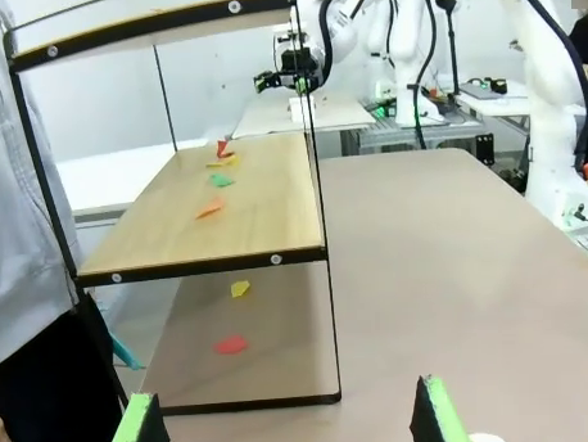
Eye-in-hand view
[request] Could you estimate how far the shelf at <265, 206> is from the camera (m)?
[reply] 0.426 m
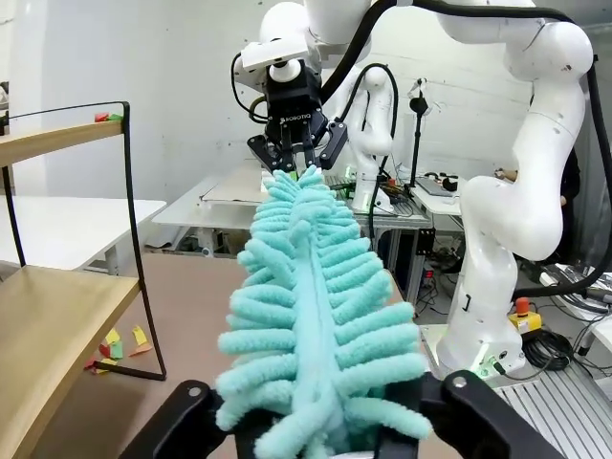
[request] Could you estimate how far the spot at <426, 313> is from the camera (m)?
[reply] 2.240 m
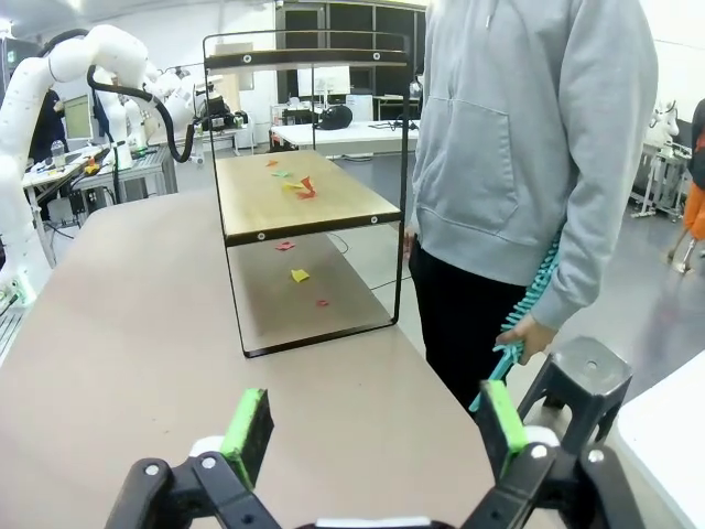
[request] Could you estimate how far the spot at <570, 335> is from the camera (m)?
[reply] 1.794 m
